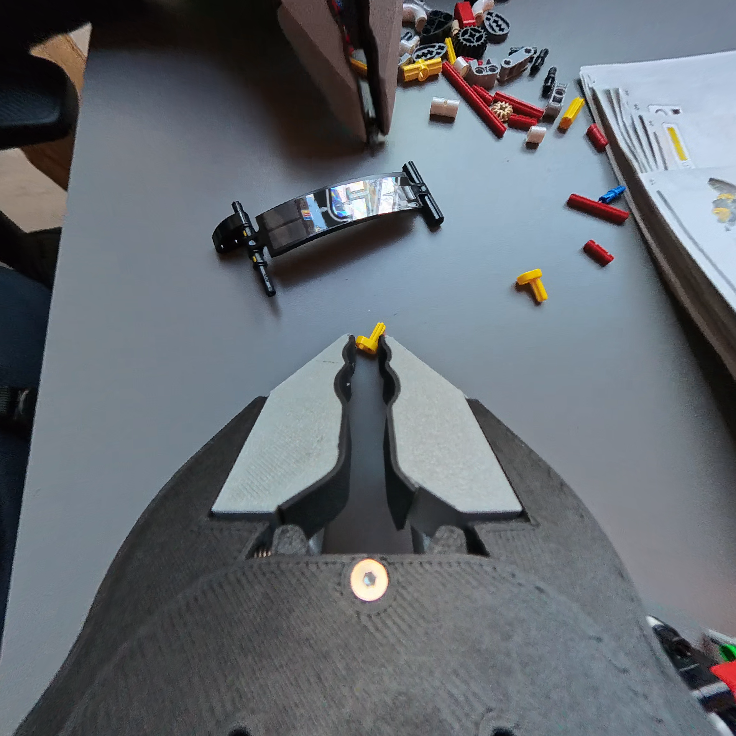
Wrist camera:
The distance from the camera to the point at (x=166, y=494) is 67 millimeters.
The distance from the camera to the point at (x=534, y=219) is 170 millimeters.
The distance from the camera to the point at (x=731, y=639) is 112 millimeters.
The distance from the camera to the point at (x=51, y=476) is 144 millimeters.
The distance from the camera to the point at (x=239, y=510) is 64 millimeters.
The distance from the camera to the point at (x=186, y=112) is 195 millimeters.
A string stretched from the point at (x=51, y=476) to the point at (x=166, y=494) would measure 131 millimeters.
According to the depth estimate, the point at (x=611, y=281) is 159 millimeters from the camera.
